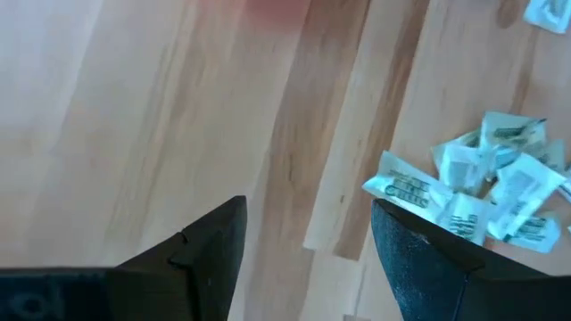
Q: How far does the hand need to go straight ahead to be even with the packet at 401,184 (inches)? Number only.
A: 3.9
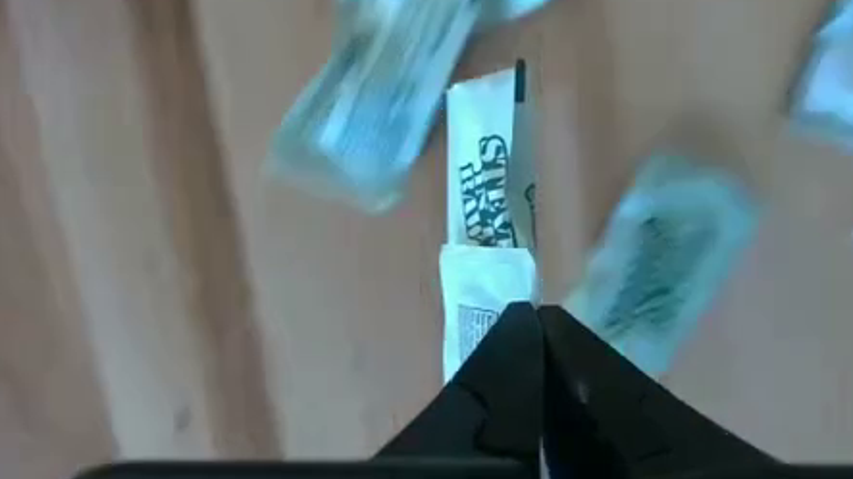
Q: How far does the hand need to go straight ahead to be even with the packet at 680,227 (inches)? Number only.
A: 2.2
